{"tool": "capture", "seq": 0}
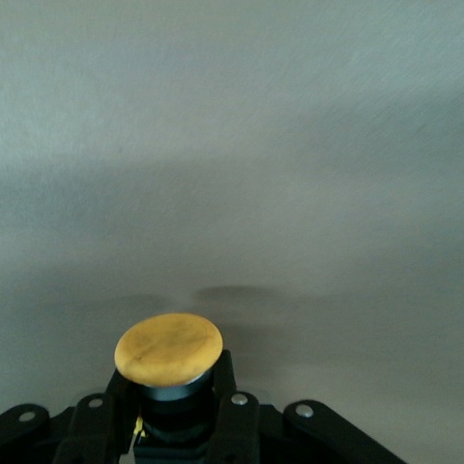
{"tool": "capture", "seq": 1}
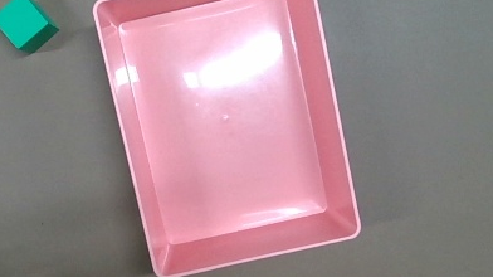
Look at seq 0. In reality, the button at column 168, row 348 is 3.9 cm wide.
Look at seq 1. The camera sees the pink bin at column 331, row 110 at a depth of 54.5 cm.
